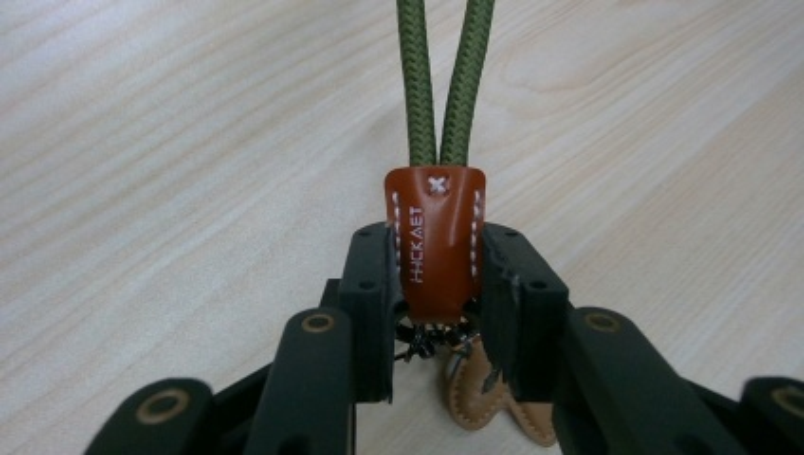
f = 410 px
Q1. How far should the jaws open to grab the tan leather charm seen at <433, 194>?
[A] 66 mm
[B] 127 mm
[C] 35 mm
[D] 18 mm
A1. [D]

Q2. From the image, estimate how long the tan leather charm seen at <433, 194> really is.
[A] 33 mm
[B] 59 mm
A2. [A]

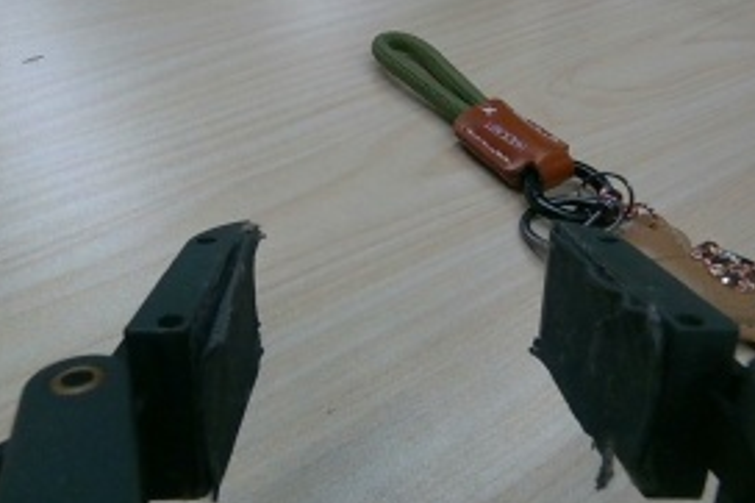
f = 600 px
Q3. From the image, estimate how long the orange tag seen at <506, 140> really is.
[A] 28 mm
[B] 58 mm
[C] 41 mm
[D] 84 mm
A3. [C]

